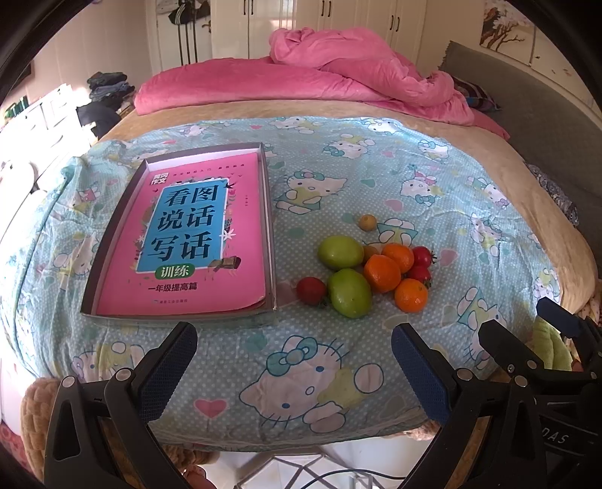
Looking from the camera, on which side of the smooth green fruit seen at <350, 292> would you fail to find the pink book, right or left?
right
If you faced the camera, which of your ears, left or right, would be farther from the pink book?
left
